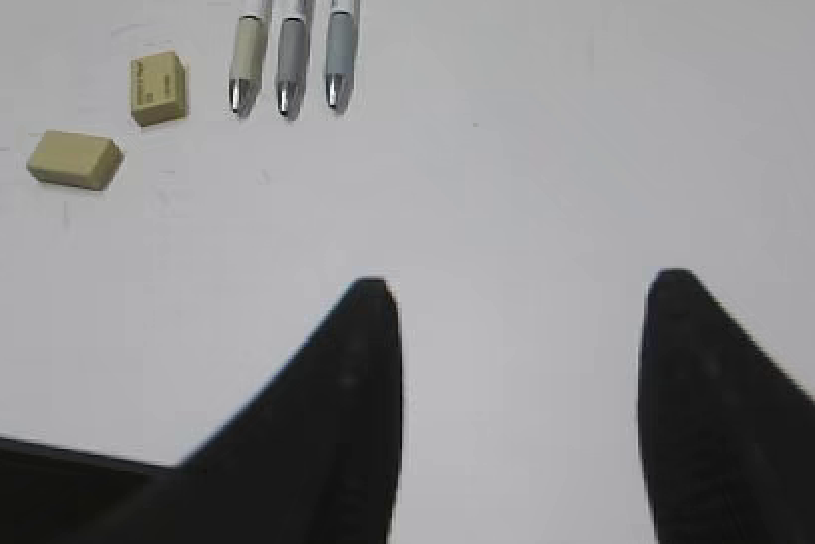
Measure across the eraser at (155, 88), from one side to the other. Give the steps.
Physical span: about 2.3 cm
Edges: (131, 90), (185, 87)
Span in the image = sqrt((185 - 131)^2 + (90 - 87)^2) = 54 px
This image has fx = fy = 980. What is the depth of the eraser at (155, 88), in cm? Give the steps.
Distance = focal length * physical span / span in the image = 980 * 2.3 / 54 = 41.7 cm
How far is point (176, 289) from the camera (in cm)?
38.7
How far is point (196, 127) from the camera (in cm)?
43.5
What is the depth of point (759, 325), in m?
0.353
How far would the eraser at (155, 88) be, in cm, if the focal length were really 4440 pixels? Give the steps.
Distance = focal length * physical span / span in the image = 4440 * 2.3 / 54 = 189.1 cm
